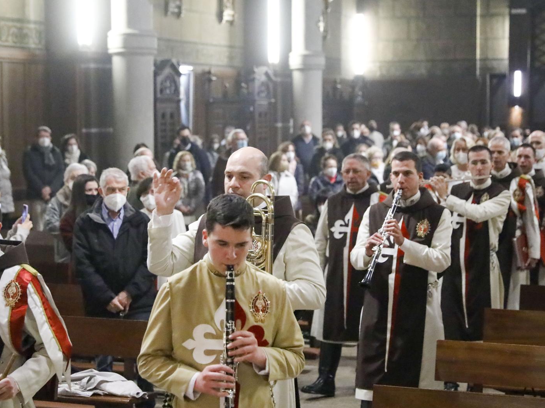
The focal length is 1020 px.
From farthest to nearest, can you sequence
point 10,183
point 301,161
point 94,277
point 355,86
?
point 355,86, point 301,161, point 10,183, point 94,277

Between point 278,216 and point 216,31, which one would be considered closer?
point 278,216

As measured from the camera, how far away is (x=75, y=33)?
55.2 feet

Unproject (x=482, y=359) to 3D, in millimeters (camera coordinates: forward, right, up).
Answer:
(5533, 1140, -845)

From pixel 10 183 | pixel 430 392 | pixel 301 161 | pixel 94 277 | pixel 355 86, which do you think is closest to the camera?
pixel 430 392

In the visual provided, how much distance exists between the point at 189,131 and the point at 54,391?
473 inches

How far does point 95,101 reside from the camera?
17089 mm

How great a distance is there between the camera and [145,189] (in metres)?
8.54

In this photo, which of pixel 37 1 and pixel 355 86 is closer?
pixel 37 1

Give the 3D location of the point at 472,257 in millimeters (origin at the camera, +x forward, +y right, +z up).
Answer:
(7890, 1551, -417)

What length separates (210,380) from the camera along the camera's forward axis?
3.52 m

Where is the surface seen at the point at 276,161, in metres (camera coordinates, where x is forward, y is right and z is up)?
(11.86, 0.05, 0.49)

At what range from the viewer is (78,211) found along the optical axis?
8029 mm

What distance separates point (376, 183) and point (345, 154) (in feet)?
35.6

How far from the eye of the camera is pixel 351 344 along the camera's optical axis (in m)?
9.75

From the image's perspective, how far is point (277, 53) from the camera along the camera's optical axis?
24.4m

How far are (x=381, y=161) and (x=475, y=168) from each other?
21.3 feet

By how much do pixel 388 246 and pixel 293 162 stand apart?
8.45 metres

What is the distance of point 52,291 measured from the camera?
23.6 ft

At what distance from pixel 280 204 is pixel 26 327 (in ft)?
4.23

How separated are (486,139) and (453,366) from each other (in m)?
11.9

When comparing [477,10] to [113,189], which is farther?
[477,10]

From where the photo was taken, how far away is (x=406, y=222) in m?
6.32
